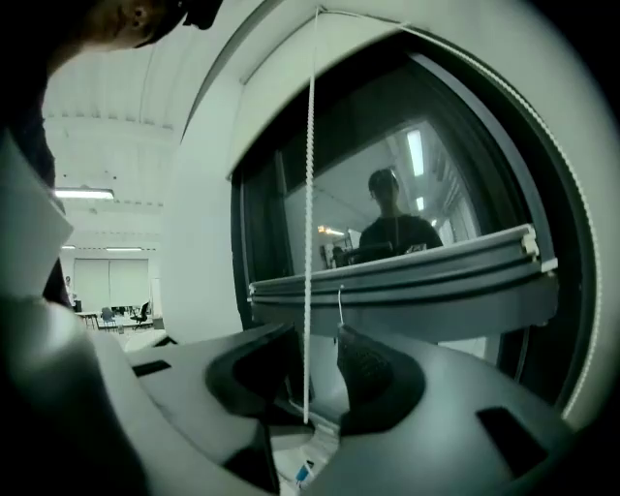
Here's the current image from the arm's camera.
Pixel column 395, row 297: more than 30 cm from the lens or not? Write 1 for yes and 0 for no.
0
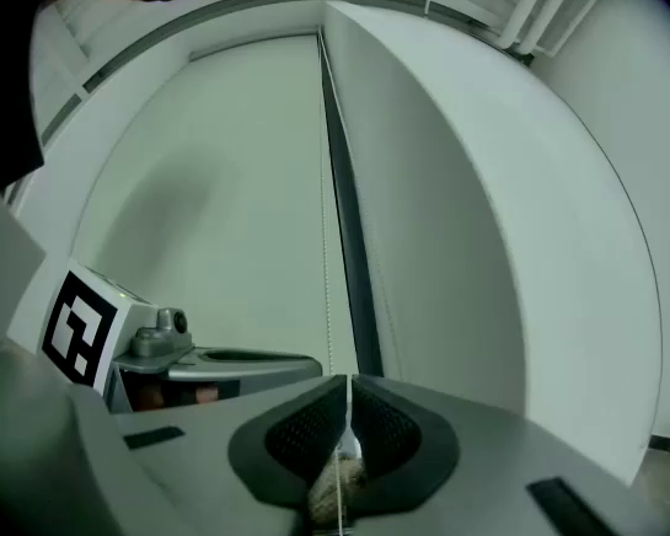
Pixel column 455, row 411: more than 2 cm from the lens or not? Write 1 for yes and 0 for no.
1
